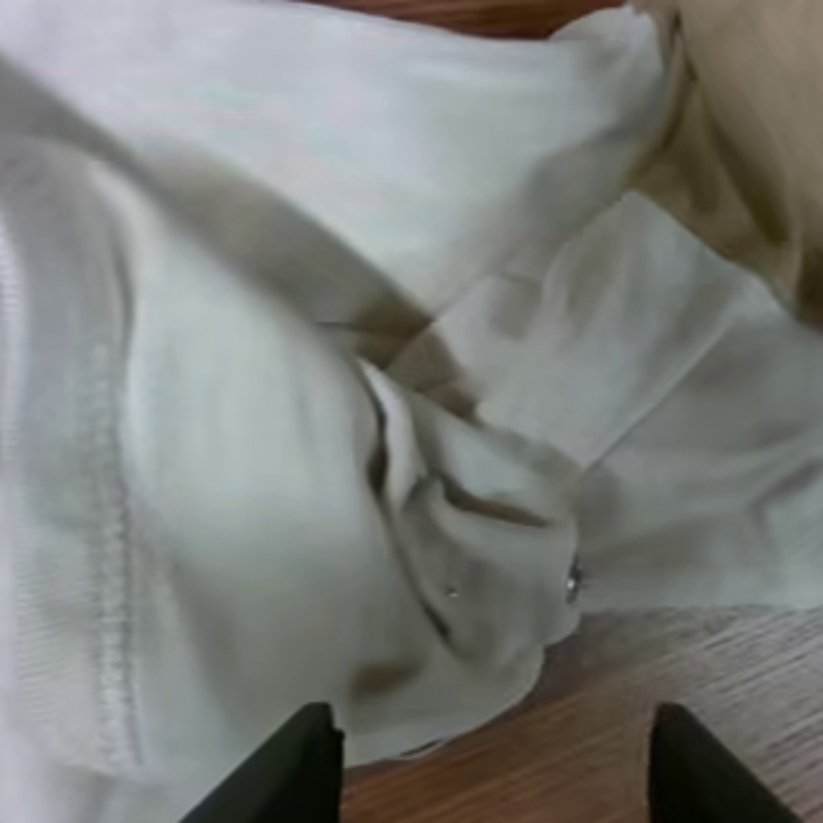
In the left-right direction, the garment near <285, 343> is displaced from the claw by 3.3 cm left.
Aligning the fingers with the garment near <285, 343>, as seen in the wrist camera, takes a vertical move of 3.2 cm up.
